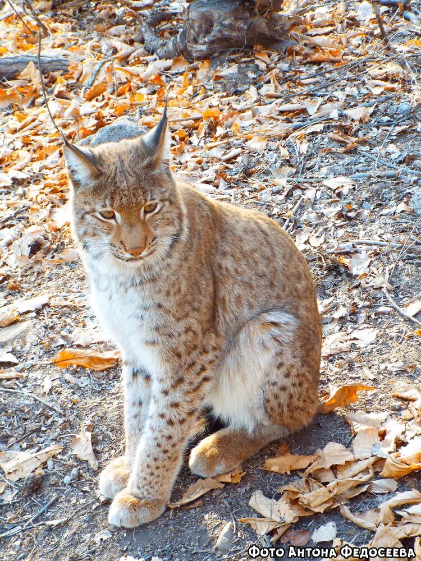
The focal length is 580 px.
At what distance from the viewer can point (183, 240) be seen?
3.67 m

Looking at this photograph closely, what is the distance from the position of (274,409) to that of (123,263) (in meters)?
1.38

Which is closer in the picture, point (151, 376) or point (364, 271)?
point (151, 376)

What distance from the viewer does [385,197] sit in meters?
5.64

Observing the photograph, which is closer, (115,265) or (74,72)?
(115,265)

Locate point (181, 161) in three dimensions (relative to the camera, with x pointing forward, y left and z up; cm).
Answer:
(690, 34, 141)

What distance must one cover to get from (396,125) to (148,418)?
445 centimetres

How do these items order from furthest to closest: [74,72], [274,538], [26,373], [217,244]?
[74,72]
[26,373]
[217,244]
[274,538]

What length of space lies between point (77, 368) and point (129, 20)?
7.16 metres

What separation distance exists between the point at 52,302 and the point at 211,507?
105 inches

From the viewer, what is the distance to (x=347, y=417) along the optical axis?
4008 mm

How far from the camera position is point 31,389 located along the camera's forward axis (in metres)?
4.68

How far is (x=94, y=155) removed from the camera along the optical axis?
3439 mm

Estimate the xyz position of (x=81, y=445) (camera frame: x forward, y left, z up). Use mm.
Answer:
(4219, 934, -1189)

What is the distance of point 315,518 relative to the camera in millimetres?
3371

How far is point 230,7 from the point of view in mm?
7789

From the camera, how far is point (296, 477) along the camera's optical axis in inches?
145

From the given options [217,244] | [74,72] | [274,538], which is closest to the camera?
[274,538]

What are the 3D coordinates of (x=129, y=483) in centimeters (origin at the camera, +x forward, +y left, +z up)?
(374, 52, -130)

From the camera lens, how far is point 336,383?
4.37 m

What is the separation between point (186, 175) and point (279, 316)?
10.4 ft

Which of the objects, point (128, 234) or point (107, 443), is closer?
point (128, 234)

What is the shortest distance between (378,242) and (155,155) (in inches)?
101
